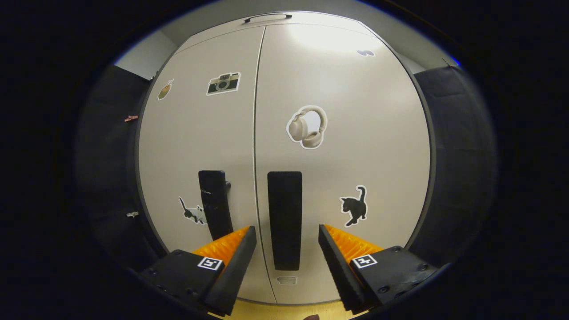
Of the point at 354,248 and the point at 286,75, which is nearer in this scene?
the point at 354,248

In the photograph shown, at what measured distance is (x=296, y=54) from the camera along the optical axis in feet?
0.507

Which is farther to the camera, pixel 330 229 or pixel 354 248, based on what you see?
pixel 330 229

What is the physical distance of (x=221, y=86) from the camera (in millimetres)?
160

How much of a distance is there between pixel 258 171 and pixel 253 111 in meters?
0.081

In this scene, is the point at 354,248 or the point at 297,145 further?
the point at 297,145

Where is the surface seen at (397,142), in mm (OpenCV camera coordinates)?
(150, -33, 148)

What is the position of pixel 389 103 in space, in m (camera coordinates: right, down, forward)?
(0.147, -0.096, 0.147)

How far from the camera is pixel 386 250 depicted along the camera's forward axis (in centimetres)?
5.7

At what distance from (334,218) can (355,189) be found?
0.151ft

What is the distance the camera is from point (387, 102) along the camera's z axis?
0.147 meters

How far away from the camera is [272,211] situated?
0.514 ft

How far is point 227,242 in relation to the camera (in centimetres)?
9.8

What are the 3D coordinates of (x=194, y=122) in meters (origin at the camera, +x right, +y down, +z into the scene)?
(-0.128, -0.064, 0.164)

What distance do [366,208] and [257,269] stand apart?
0.191m

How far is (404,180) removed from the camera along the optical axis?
0.148 metres

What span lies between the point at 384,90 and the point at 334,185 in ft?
0.576

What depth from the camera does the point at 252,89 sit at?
0.516 ft

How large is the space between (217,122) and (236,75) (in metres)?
0.083

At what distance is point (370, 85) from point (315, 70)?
0.081m

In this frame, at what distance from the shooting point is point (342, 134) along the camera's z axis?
5.99 inches
